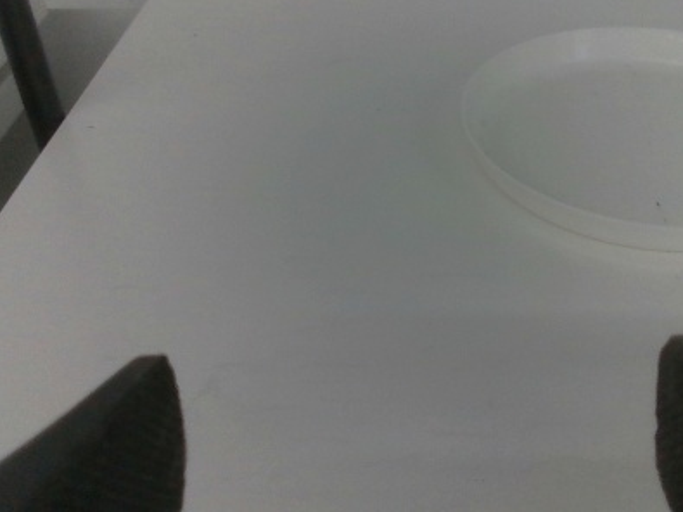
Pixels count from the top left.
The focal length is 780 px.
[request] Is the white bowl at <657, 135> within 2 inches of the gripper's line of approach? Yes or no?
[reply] No.
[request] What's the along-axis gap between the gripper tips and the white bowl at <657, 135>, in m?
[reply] 0.28 metres.
